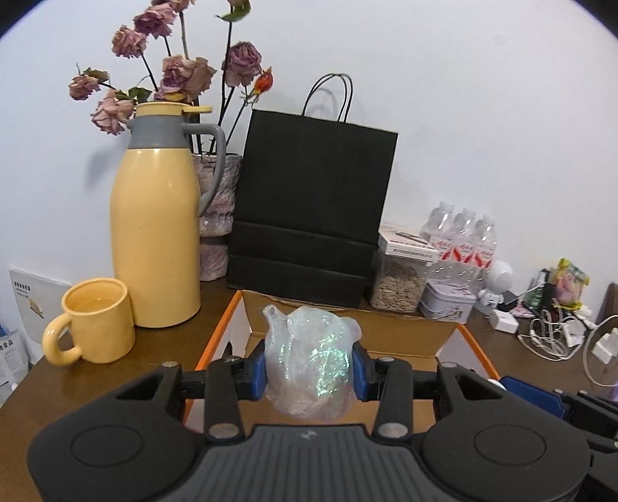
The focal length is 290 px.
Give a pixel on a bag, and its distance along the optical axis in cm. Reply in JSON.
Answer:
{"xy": [309, 366], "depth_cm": 13.4}

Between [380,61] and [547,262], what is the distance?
71.0 cm

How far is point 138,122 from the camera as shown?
285 millimetres

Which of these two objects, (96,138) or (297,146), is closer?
(297,146)

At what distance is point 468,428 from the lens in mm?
55

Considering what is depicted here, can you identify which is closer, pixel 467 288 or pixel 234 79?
pixel 234 79

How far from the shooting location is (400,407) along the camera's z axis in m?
0.07

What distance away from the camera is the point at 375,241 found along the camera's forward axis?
492 mm

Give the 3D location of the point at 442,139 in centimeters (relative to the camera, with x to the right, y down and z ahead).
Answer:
(28.7, -30.0, 52.1)

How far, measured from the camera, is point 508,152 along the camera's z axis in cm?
51.8

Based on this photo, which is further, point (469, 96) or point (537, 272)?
point (537, 272)

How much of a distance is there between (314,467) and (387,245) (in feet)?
1.40

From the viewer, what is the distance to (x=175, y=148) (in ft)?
1.04

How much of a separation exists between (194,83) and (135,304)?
328 millimetres

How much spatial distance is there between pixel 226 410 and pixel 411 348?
1.293 feet

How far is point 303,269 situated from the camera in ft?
1.70

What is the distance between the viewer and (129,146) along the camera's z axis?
29.7 cm

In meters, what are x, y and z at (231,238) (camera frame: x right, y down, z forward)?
(-0.141, -0.073, 0.502)
